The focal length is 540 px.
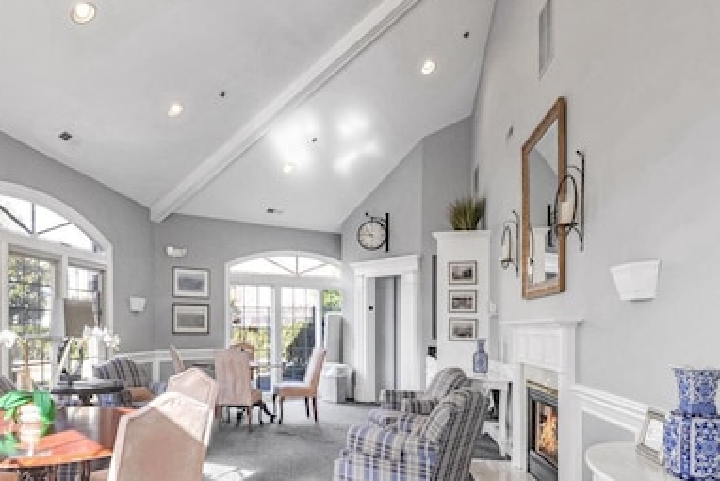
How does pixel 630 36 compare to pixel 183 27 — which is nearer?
pixel 630 36

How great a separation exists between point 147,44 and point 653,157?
3.45 meters

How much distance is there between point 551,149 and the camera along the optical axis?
4.15 m

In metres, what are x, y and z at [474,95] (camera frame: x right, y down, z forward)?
(1.33, -1.74, 7.21)

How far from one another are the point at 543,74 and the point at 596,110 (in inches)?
43.0

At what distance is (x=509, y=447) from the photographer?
514 centimetres

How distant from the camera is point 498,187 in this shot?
19.1 feet

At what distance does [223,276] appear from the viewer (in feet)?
25.8

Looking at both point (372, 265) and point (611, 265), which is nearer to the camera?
point (611, 265)

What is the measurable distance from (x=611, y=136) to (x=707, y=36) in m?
0.85

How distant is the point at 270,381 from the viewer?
8.26 metres

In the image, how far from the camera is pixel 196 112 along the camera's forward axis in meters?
5.33

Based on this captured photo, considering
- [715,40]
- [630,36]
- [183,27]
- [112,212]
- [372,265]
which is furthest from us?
[372,265]

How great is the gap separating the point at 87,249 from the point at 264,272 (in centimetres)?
324

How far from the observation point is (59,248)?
199 inches

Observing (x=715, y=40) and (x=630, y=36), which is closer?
(x=715, y=40)

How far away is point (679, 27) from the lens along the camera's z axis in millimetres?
2635

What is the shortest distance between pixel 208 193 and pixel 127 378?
2.90m

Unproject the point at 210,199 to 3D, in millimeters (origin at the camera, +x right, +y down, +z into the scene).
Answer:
(-2115, -563, 7360)

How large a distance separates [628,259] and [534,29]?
97.1 inches

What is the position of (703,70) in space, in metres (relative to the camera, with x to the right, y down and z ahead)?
(1.30, -0.63, 2.42)

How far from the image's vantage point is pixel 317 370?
6475mm

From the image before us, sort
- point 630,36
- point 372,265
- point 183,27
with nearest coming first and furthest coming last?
point 630,36, point 183,27, point 372,265
